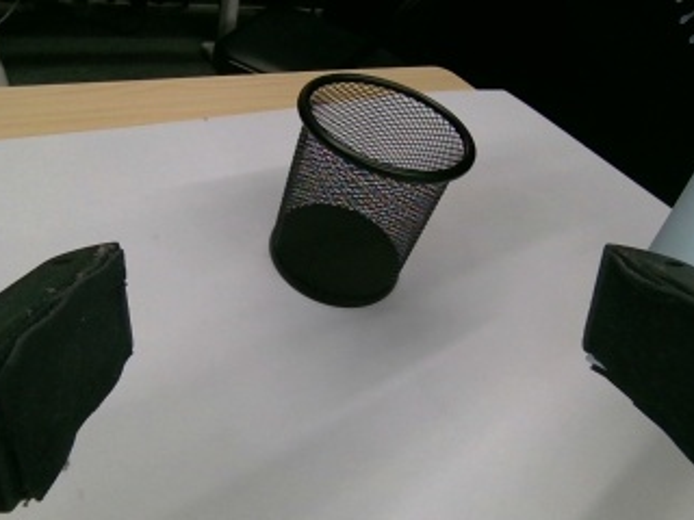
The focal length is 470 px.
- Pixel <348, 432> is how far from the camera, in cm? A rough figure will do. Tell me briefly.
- From the viewpoint of this photo, pixel <348, 432> is 22 cm away.
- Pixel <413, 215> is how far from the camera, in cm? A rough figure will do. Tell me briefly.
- From the viewpoint of this photo, pixel <413, 215> is 23 cm away.
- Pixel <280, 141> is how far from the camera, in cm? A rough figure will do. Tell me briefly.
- From the viewpoint of this photo, pixel <280, 141> is 37 cm away.
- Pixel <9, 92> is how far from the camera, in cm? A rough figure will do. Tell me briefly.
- From the viewpoint of this photo, pixel <9, 92> is 35 cm away.
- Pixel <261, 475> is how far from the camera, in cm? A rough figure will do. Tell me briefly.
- From the viewpoint of this photo, pixel <261, 475> is 19 cm away.
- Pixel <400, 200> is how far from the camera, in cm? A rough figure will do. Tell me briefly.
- From the viewpoint of this photo, pixel <400, 200> is 22 cm away.
